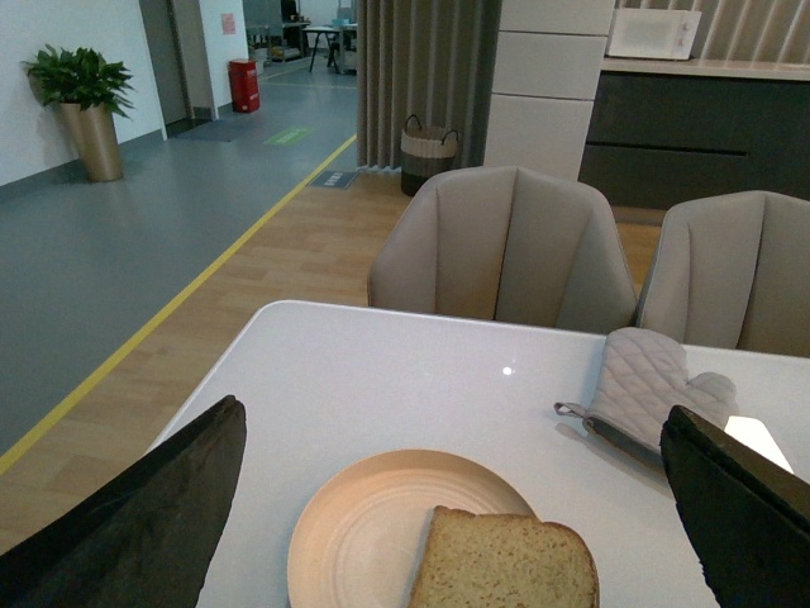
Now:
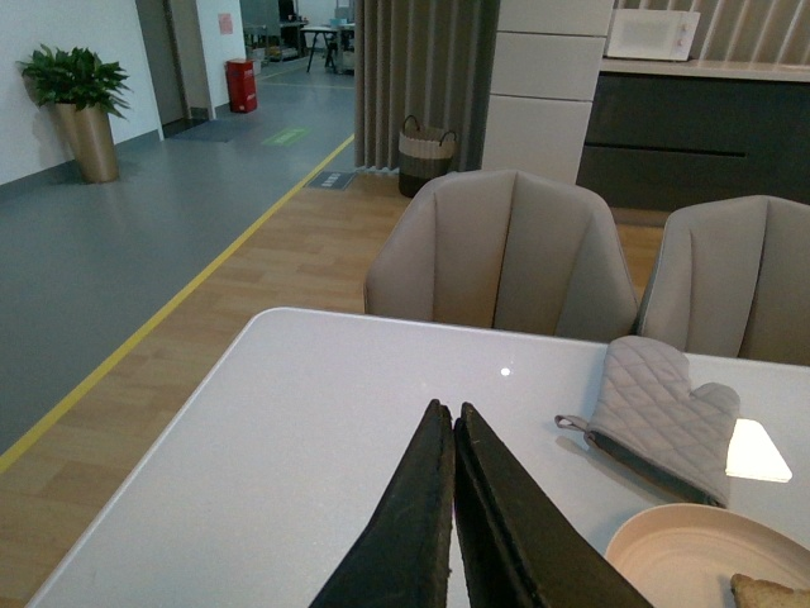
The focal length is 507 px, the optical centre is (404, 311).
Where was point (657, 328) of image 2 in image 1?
[655, 320]
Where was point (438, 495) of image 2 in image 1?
on the gripper
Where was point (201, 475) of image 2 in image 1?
hidden
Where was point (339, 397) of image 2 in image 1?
[344, 385]
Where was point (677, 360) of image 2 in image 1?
[675, 350]
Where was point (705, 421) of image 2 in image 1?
[701, 408]
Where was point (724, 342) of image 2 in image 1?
[722, 334]
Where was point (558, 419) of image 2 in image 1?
[558, 407]
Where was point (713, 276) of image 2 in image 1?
[711, 270]
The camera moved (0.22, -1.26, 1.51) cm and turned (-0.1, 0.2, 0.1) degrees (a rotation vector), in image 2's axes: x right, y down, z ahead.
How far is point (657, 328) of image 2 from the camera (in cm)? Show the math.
Same point in image 1: (655, 320)
Lens distortion: small
With the camera's turn undone = (655, 320) rotated by (0.1, -0.2, -0.1) degrees = (653, 319)
Disparity in y = 319 - 328 = -9 px, too small to triangulate
Depth by eye ≈ 78.5 cm
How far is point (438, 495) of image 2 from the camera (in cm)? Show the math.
Same point in image 1: it moves with the camera, so can't triangulate
Depth by eye ≈ 7.2 cm
